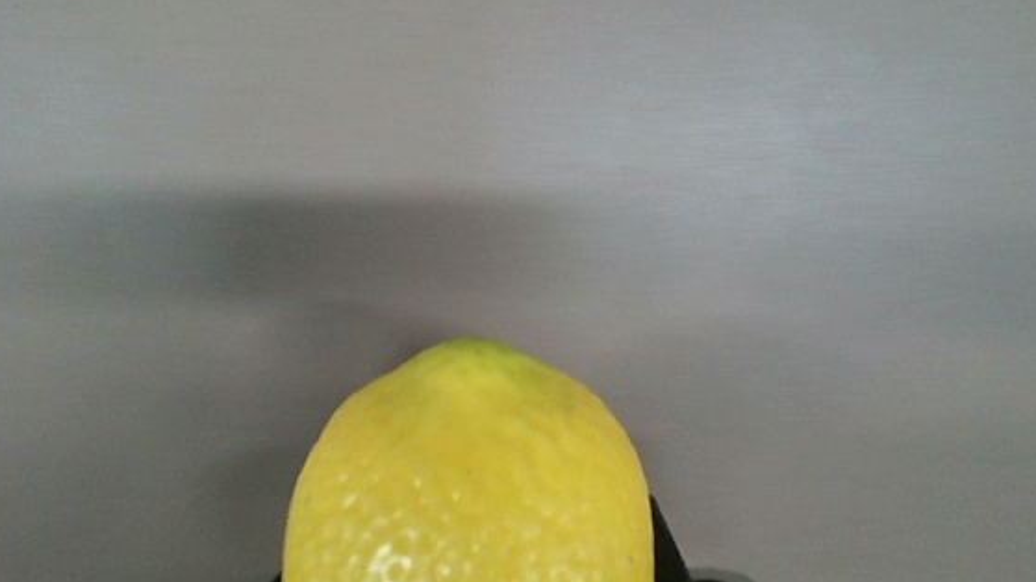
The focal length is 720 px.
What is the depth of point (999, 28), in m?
0.196
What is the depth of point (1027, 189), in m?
0.201
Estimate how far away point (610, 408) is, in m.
0.205
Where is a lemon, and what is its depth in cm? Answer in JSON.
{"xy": [469, 555], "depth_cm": 10.0}
